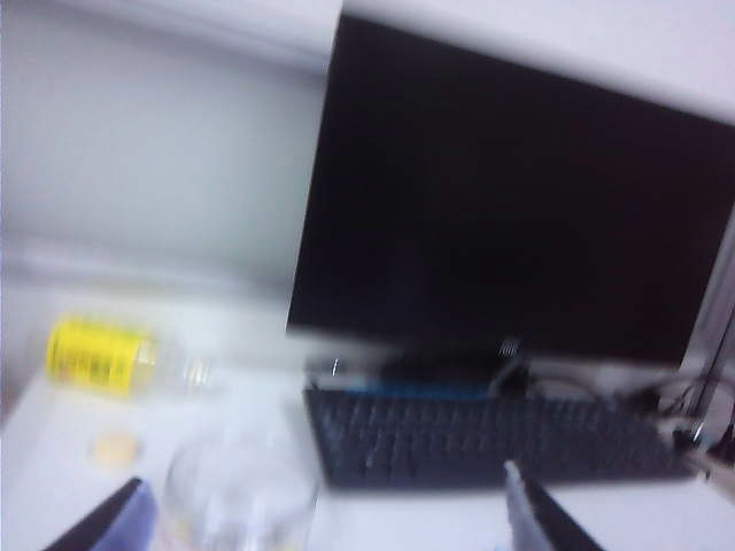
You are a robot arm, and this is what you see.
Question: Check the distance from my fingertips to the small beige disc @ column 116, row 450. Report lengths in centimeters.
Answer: 39.4 centimeters

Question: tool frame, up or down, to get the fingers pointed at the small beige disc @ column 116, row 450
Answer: down

